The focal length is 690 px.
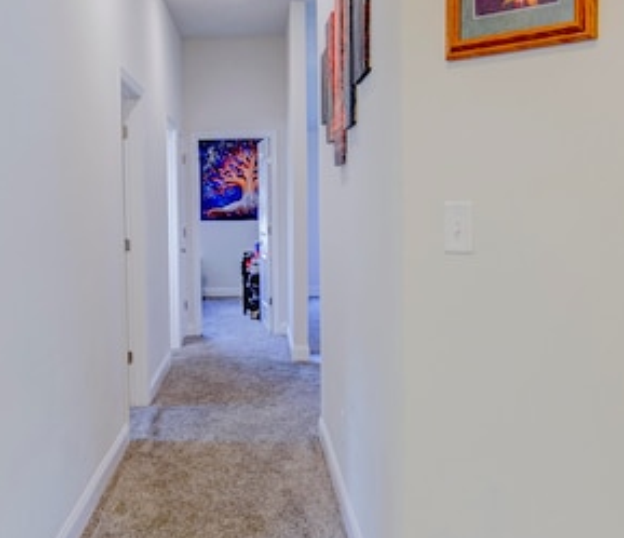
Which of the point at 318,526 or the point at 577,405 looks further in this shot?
the point at 318,526

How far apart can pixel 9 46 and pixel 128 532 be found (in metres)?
1.87

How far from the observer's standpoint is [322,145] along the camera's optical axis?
372cm

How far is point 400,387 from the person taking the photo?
5.58 ft

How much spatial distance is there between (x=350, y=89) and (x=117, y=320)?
1.81 m

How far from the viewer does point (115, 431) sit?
344cm

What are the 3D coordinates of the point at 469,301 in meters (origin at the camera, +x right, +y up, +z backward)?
(0.34, -0.07, -1.59)

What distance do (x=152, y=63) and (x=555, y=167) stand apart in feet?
12.5

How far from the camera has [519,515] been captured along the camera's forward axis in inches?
62.0

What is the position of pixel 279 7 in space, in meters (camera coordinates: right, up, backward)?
(-0.28, 2.15, -5.60)

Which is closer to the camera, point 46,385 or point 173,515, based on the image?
point 46,385

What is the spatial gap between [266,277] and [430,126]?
213 inches

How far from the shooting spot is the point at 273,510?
2.94 metres

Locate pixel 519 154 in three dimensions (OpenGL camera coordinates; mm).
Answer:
(430, 245, -1515)

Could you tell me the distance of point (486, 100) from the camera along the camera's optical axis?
1.54 meters

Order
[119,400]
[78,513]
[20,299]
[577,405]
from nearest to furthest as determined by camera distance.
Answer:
[577,405] → [20,299] → [78,513] → [119,400]

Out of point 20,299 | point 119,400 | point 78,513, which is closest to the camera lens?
point 20,299

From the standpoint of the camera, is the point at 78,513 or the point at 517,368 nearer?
the point at 517,368

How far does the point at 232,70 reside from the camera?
653 centimetres

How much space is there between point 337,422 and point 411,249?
1716 millimetres

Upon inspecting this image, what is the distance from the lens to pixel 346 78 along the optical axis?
8.46 feet

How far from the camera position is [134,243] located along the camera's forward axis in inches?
173

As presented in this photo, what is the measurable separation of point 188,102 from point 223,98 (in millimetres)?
334
